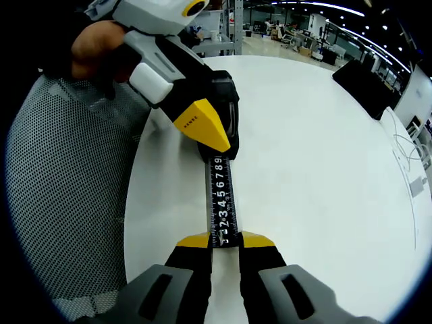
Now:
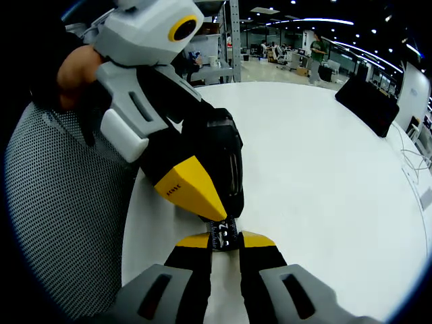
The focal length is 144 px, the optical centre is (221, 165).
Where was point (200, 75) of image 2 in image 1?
[201, 48]
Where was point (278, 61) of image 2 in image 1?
[282, 40]
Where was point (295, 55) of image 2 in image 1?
[300, 35]
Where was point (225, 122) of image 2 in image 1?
[226, 80]
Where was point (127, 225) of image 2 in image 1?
[131, 181]
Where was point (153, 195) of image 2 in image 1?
[157, 151]
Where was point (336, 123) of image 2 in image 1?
[332, 101]
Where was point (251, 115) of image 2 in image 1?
[249, 84]
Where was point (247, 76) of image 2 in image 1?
[248, 51]
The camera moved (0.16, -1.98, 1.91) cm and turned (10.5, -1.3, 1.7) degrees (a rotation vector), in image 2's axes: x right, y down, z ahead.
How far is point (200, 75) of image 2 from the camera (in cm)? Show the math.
Match in image 1: (201, 48)
Lens distortion: too large to triangulate
Depth by eye: about 78.3 cm
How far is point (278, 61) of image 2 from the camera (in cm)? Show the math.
Match in image 1: (282, 40)
Lens distortion: too large to triangulate
Depth by eye: about 377.3 cm
